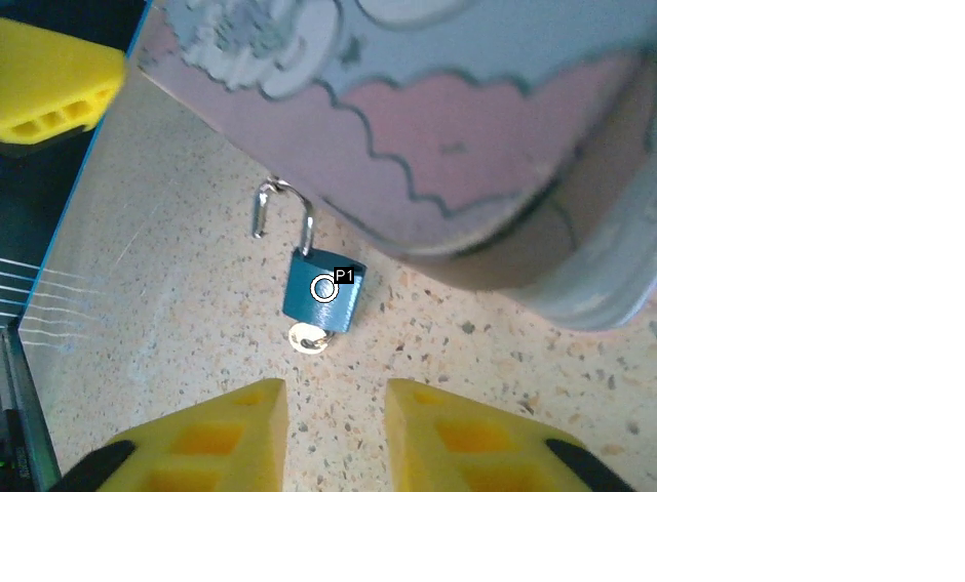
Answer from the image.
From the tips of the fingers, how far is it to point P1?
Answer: Approximately 4 cm.
